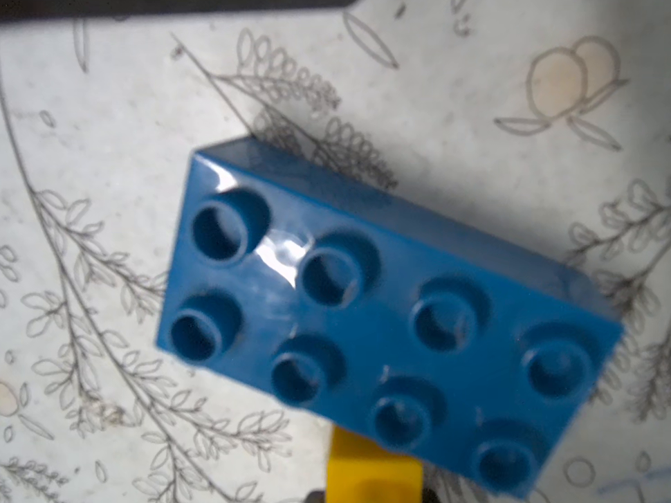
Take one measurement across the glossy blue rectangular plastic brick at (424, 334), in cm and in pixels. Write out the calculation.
Real span ~ 6.0 cm
Opposite edges: (178, 232), (583, 401)
Apparent span = sqrt((583 - 178)**2 + (401 - 232)**2) = 439 px
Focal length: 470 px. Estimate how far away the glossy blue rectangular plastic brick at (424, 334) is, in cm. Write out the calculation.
Depth = focal length * real span / apparent span = 470 * 6.0 / 439 = 6.4 cm
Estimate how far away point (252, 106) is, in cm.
8.0
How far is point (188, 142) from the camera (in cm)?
8.3
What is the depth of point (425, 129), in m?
0.077
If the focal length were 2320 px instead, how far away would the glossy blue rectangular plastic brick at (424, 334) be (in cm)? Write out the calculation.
Depth = focal length * real span / apparent span = 2320 * 6.0 / 439 = 31.7 cm
